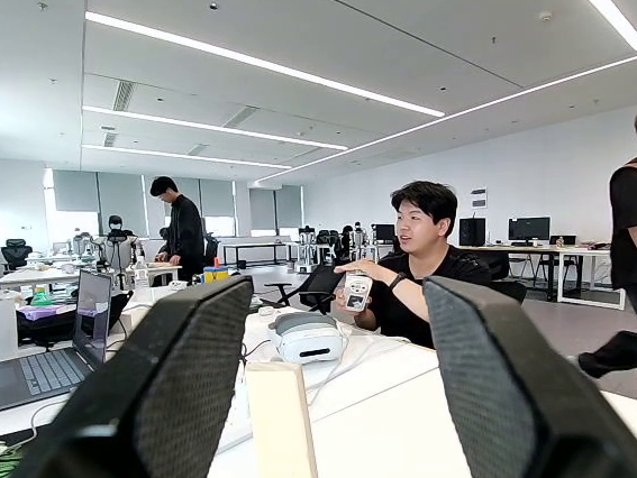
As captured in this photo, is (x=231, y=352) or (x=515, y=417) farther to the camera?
(x=231, y=352)

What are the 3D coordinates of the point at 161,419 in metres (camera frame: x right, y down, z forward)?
(-0.027, 0.031, 0.057)

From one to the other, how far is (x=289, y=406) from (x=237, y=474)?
1.008ft

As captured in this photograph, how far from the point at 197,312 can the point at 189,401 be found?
0.056 ft

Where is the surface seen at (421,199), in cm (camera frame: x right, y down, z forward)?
(30.3, -11.5, 98.7)

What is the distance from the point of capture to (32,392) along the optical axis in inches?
27.93

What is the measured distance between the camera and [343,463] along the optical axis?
0.445 m

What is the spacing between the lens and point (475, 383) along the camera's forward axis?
0.066 m

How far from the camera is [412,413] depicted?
56.0 centimetres

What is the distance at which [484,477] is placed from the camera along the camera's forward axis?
6.2 centimetres

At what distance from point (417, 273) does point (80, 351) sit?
96.9cm

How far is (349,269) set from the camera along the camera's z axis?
961 millimetres

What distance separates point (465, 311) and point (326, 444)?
51.1 cm

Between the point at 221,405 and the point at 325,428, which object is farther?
the point at 325,428

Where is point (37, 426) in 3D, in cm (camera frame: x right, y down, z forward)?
(-48.5, 32.6, 58.5)

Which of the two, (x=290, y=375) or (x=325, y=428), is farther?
(x=325, y=428)

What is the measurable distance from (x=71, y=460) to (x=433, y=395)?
677 mm

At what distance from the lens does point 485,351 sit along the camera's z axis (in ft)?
0.204

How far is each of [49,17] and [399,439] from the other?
12.083ft

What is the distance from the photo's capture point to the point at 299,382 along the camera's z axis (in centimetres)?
22.6

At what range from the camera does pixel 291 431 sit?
0.728 ft

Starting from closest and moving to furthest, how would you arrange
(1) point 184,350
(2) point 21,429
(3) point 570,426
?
(3) point 570,426
(1) point 184,350
(2) point 21,429

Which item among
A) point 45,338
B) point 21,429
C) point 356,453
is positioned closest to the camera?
point 356,453
